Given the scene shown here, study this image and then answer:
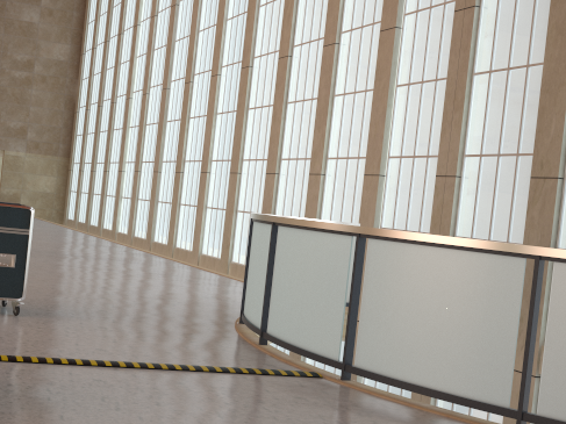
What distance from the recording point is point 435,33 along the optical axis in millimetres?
23002

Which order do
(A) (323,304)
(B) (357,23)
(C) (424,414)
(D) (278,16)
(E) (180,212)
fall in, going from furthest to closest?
(E) (180,212)
(D) (278,16)
(B) (357,23)
(A) (323,304)
(C) (424,414)

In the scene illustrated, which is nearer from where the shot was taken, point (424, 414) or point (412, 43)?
point (424, 414)

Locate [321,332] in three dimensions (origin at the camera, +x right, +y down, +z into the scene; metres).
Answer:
(0.45, 1.42, 12.14)

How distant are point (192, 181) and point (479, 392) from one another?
29040mm

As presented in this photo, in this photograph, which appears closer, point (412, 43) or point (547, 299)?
point (547, 299)

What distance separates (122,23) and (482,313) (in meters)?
44.1

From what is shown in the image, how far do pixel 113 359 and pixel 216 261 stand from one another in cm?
2346

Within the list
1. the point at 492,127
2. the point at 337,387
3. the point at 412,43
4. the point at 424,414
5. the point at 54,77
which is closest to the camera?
the point at 424,414

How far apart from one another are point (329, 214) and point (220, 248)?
8568mm

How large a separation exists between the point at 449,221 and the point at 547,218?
10.6 ft

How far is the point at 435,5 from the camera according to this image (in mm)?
23062

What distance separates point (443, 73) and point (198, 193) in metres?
16.8

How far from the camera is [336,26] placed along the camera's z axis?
27.6m

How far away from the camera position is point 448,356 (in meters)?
10.4

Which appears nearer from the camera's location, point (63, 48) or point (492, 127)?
point (492, 127)

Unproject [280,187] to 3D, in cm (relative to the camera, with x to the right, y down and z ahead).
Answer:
(-8, -72, 3043)

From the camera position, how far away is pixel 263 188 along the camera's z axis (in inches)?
1249

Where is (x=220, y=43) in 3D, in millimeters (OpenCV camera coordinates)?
(-2247, -6003, 36663)

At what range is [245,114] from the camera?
3361cm

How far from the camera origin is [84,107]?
59.8 meters

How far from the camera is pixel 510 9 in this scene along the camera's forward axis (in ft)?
66.9

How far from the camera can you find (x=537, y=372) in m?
18.3
